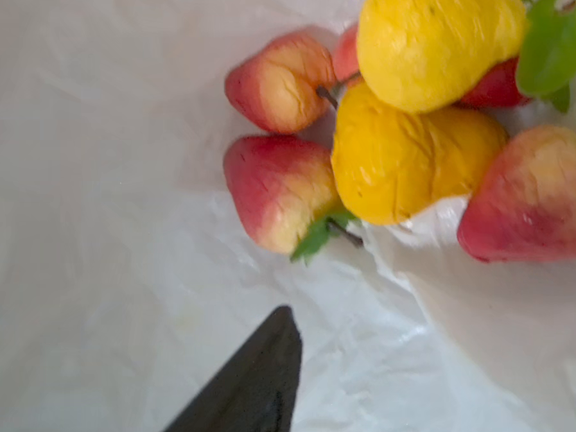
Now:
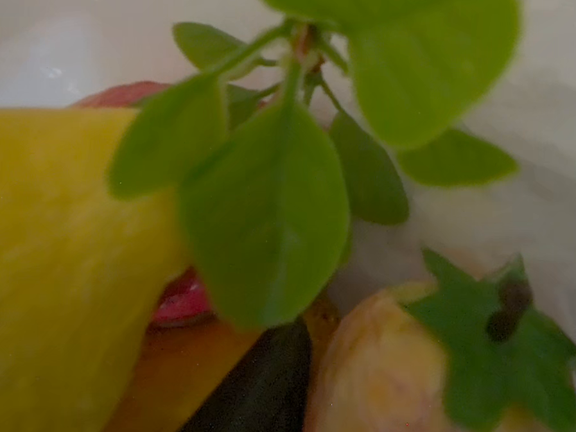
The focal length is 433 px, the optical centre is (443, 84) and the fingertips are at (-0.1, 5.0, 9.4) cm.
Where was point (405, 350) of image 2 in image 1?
out of view
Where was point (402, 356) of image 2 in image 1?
out of view
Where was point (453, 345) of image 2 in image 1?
out of view
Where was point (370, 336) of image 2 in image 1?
[561, 139]
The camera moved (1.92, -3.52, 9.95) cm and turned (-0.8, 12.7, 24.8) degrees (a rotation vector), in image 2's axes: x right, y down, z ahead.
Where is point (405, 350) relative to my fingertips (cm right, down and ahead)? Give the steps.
Match in image 1: out of view, so can't triangulate
Depth ≈ 7.5 cm
Right of the camera ≈ -0.7 cm
Down from the camera ≈ 4.3 cm
From the fingertips = (right, down, depth) − fingertips = (-0.7, 4.3, 7.5) − (-0.1, 5.0, 9.4) = (-0.6, -0.7, -1.9) cm
Would closing now pinch that exact spot? maybe
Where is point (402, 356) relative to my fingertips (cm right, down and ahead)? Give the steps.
Match in image 1: out of view, so can't triangulate
Depth ≈ 7.5 cm
Right of the camera ≈ -0.7 cm
Down from the camera ≈ 4.4 cm
From the fingertips = (right, down, depth) − fingertips = (-0.7, 4.4, 7.5) − (-0.1, 5.0, 9.4) = (-0.6, -0.6, -1.9) cm
Would closing now pinch that exact spot? maybe
